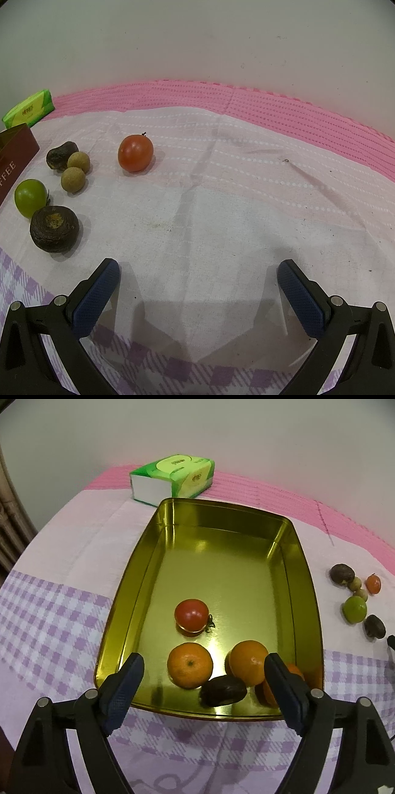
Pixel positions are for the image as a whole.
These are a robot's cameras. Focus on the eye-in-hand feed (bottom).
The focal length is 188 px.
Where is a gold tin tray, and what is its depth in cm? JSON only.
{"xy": [150, 569], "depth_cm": 21.1}
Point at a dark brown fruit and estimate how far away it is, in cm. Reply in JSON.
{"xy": [224, 690], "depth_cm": 12.9}
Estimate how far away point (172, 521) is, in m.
0.245
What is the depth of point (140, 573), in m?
0.189
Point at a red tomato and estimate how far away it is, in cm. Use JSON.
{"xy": [190, 613], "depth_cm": 16.4}
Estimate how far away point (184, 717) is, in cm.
10.3
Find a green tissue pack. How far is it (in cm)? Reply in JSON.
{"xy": [174, 479], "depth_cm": 22.6}
